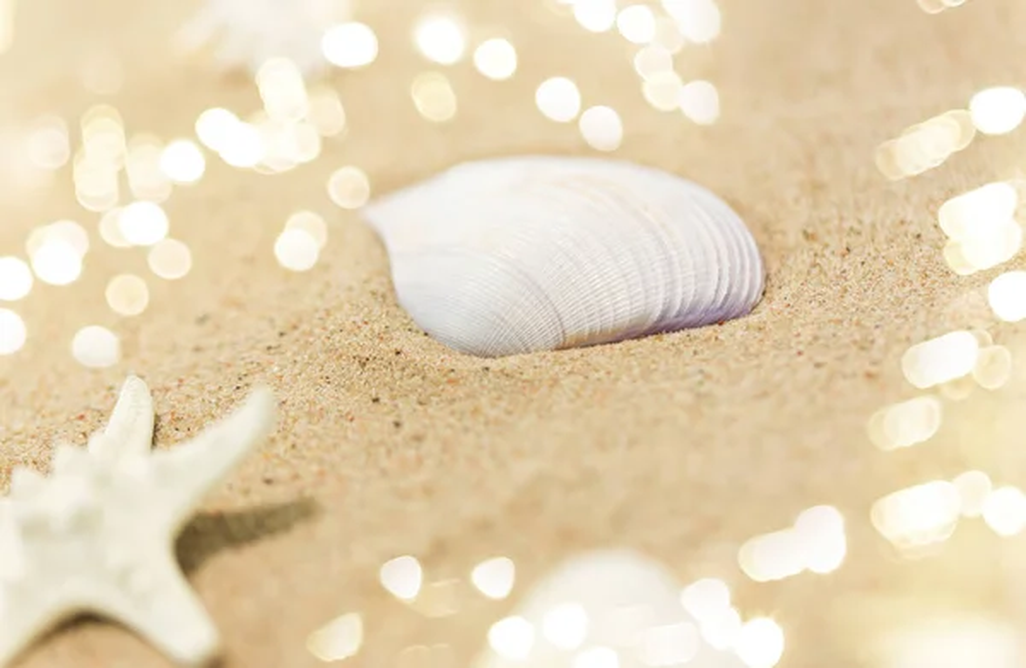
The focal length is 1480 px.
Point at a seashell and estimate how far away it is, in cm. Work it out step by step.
Position in the image: (563, 253)
Endpoints: (389, 250), (761, 260)
Apparent size = sqrt((761 - 389)^2 + (260 - 250)^2) = 372 px
True size: about 5.0 cm
Depth = focal length * true size / apparent size = 1480 * 5.0 / 372 = 19.9 cm
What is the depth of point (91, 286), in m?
0.235
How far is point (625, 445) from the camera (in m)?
0.167
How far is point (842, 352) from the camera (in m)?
0.178
